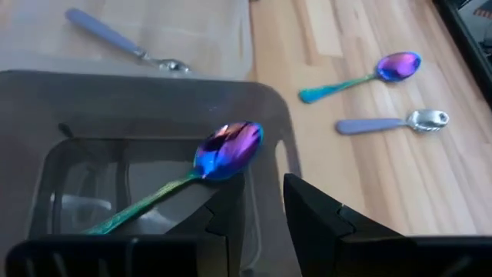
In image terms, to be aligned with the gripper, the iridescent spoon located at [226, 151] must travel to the right.
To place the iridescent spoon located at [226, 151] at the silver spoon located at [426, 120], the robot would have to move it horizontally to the right in the image.
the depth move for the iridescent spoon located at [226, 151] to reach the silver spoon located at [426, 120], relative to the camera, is farther
